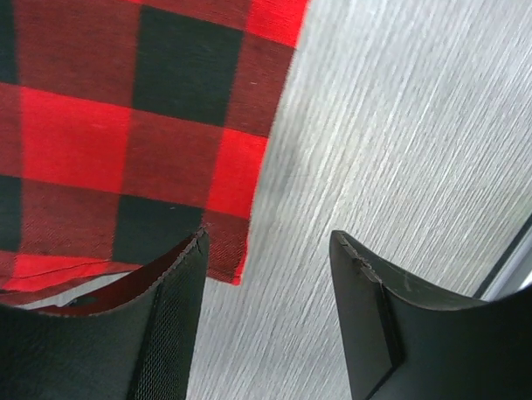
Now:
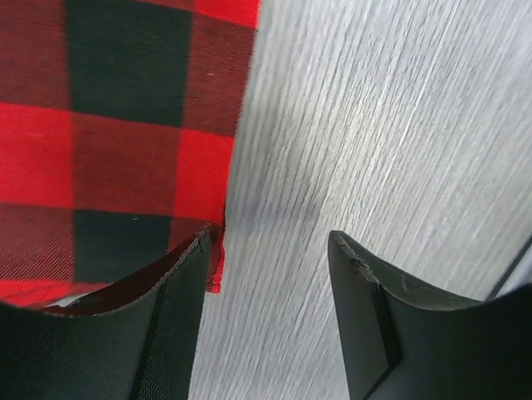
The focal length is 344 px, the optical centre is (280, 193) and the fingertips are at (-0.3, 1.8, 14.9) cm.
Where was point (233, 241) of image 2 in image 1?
[256, 230]
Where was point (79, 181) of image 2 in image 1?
[129, 170]
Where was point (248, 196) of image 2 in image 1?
[273, 191]
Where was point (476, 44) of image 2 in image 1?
[473, 70]
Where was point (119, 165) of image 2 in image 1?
[165, 158]
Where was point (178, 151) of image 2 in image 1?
[218, 148]
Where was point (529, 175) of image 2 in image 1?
[514, 185]
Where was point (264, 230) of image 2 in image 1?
[283, 222]
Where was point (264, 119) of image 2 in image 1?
[293, 124]
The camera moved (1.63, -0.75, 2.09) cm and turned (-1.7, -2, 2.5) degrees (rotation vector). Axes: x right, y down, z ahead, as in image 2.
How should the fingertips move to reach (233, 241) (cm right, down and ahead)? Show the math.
In image 1: (256, 230)
Lens distortion: small
Corrected for the turn = (256, 230) rotated by (1.7, 2, -2.5) degrees = (269, 220)
Disparity in x = 269 - 233 = 36 px
Pixels from centre = 269 - 280 = -11 px
Depth = (focal length * move right - pixels from centre * move ahead) / disparity = (344 * 1.63 - (-11) * 2.09) / 36 = (560.72 - (-22.99)) / 36 = 583.71 / 36 = 16.2 cm
Right of the camera = (x - centre x) * depth / focal length = (233 - 280) * 16.2 / 344 = -2.2 cm
Down from the camera = (y - centre y) * depth / focal length = (241 - 193) * 16.2 / 344 = 2.3 cm
From the fingertips = (right, down, depth) - fingertips = (-2.2, 2.3, 16.2) - (-0.3, 1.8, 14.9) = (-1.9, 0.5, 1.3) cm
Would the fingertips close on that exact spot? maybe
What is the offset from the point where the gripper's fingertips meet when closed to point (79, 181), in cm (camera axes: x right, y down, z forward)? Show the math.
In image 1: (129, 170)
Lens distortion: small
Corrected for the turn = (129, 170) rotated by (1.7, 2, -2.5) degrees = (142, 166)
Disparity in x = 142 - 79 = 63 px
Pixels from centre = 142 - 280 = -138 px
Depth = (focal length * move right - pixels from centre * move ahead) / disparity = (344 * 1.63 - (-138) * 2.09) / 63 = (560.72 - (-288.42)) / 63 = 849.14 / 63 = 13.5 cm
Right of the camera = (x - centre x) * depth / focal length = (79 - 280) * 13.5 / 344 = -7.9 cm
Down from the camera = (y - centre y) * depth / focal length = (181 - 193) * 13.5 / 344 = -0.5 cm
From the fingertips = (right, down, depth) - fingertips = (-7.9, -0.5, 13.5) - (-0.3, 1.8, 14.9) = (-7.6, -2.3, -1.4) cm
Would the fingertips close on that exact spot? no
